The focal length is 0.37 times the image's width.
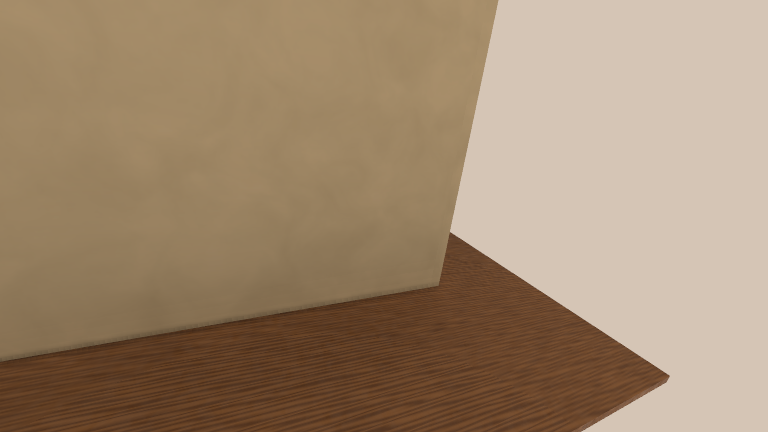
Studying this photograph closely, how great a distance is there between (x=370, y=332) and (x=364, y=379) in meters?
0.33

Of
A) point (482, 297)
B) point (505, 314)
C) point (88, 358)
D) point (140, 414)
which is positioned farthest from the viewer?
point (482, 297)

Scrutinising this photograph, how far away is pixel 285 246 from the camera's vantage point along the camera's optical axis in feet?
5.59

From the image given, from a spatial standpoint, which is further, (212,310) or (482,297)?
(482,297)

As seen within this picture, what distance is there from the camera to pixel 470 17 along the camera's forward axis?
66.42 inches

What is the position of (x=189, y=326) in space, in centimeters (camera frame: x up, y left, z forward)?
(-60.1, 105.7, 163.1)

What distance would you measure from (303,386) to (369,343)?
1.399 ft

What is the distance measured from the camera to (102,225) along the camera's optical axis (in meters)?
1.31

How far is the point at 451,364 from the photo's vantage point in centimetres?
162.3

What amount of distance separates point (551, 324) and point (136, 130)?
2.58 metres

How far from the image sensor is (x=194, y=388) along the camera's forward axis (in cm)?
131.9

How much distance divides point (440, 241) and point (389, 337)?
0.79 meters

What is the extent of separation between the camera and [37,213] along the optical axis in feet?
3.95

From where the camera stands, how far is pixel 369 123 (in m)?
1.66

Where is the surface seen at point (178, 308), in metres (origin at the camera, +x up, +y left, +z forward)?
(-0.485, 1.077, 1.573)

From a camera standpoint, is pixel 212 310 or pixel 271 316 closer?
pixel 212 310

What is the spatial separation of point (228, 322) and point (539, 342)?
1.88 meters

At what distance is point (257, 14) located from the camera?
4.194ft

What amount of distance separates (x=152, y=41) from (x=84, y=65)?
24.9 centimetres

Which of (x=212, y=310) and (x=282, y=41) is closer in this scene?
(x=282, y=41)

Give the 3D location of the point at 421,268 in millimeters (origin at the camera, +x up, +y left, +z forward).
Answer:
(-387, -277, 2215)

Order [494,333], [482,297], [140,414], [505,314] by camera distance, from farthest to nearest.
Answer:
[482,297] → [505,314] → [494,333] → [140,414]

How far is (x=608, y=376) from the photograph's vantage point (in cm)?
167.8
